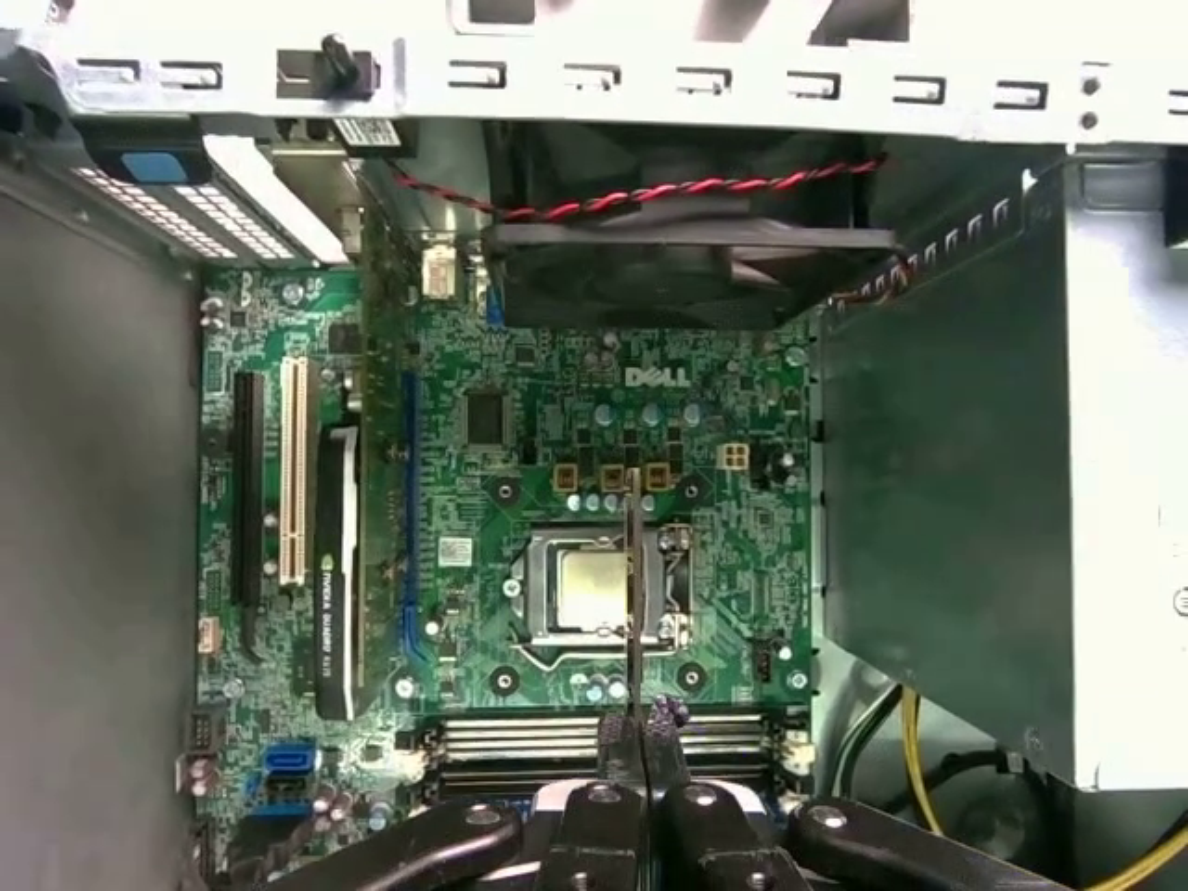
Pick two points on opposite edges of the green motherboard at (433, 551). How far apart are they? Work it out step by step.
Physical size: about 24.4 cm
Edges: (198, 545), (809, 562)
Size in the image = sqrt((809 - 198)^2 + (562 - 545)^2) = 611 px
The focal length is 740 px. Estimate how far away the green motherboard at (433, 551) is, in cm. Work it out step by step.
Distance = focal length * physical size / size in the image = 740 * 24.4 / 611 = 29.6 cm
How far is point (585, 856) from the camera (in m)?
0.09
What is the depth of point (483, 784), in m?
0.29
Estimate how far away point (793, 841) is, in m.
0.10
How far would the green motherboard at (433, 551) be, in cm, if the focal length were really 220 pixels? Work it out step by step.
Distance = focal length * physical size / size in the image = 220 * 24.4 / 611 = 8.8 cm
